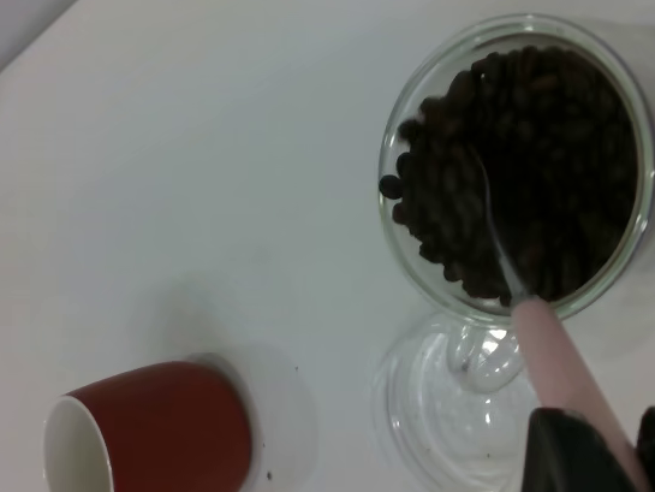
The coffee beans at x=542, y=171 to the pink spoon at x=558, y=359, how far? 7.9 centimetres.
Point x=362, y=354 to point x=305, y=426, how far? 5.9 centimetres.
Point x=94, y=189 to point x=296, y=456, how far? 25.0 centimetres.
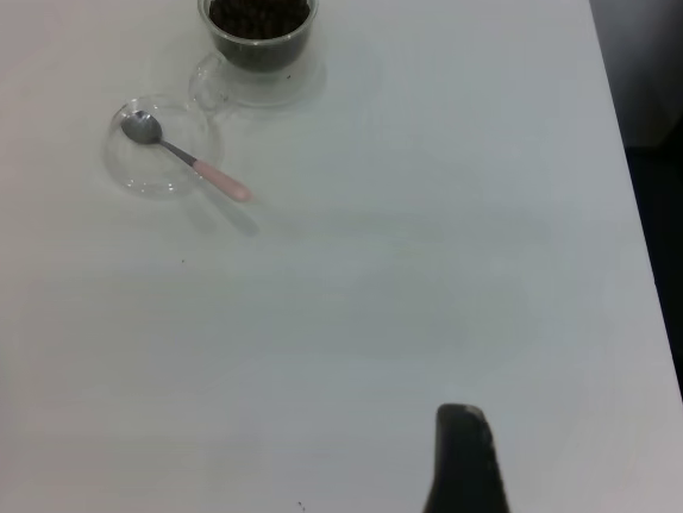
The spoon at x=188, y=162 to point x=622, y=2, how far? 57.3 centimetres.
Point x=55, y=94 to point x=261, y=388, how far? 29.1 centimetres.
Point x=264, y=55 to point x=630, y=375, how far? 33.9 centimetres.
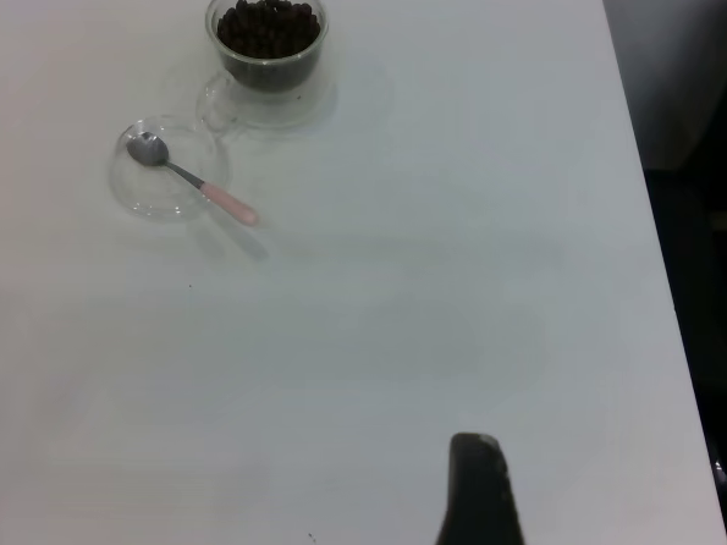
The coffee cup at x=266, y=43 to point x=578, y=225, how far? 26.2 centimetres.
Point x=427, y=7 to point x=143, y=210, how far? 30.5 centimetres.
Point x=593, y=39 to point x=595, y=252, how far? 21.3 centimetres.
